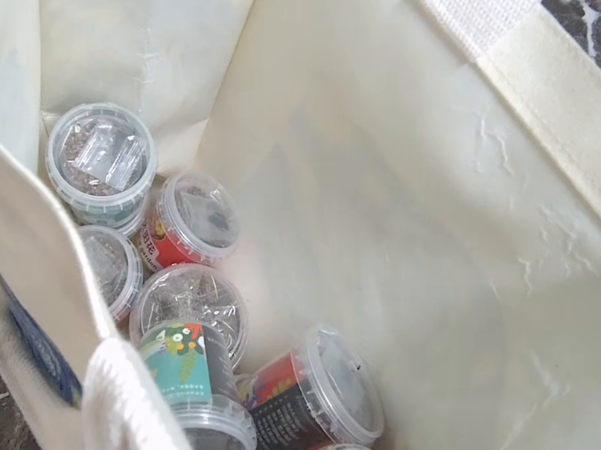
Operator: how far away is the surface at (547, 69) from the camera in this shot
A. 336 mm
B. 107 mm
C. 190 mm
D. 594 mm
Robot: C
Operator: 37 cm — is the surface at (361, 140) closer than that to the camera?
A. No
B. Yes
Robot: B
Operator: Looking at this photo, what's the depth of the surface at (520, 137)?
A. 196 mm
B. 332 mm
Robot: A
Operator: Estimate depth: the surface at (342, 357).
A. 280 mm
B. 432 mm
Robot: A
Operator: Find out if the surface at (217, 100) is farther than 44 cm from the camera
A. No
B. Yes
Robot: A
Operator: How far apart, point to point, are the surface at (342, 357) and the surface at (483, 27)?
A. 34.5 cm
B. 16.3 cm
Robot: B
